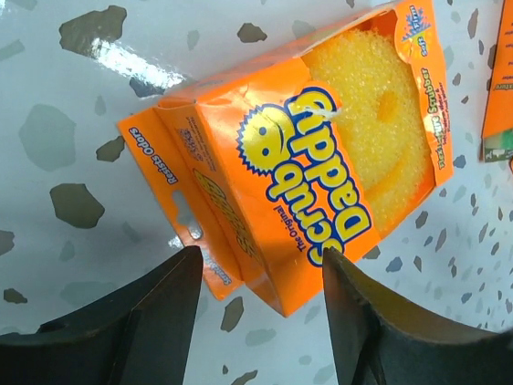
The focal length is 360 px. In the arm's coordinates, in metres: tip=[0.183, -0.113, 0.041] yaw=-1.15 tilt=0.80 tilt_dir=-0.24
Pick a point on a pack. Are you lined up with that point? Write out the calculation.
Pack: pixel (302, 166)
Spot straight below the gripper: (260, 255)
Gap right in the picture ≈ 0.017 m
Gap up in the picture ≈ 0.036 m
Picture right, in the arm's axes = (cos(yaw), sin(yaw)) = (cos(-1.15), sin(-1.15)) = (0.408, -0.913)
Picture up, in the arm's axes = (-sin(yaw), cos(yaw)) = (0.913, 0.408)
Move = gap right × picture right + gap up × picture up = 0.017 × (0.408, -0.913) + 0.036 × (0.913, 0.408) = (0.040, -0.001) m
New position = tip + move = (0.183, -0.113) + (0.040, -0.001) = (0.223, -0.114) m
Length of the move = √(0.040² + (-0.001)²) = 0.040 m
Lined up (within 0.02 m)? 0.040 ≥ 0.02, so no
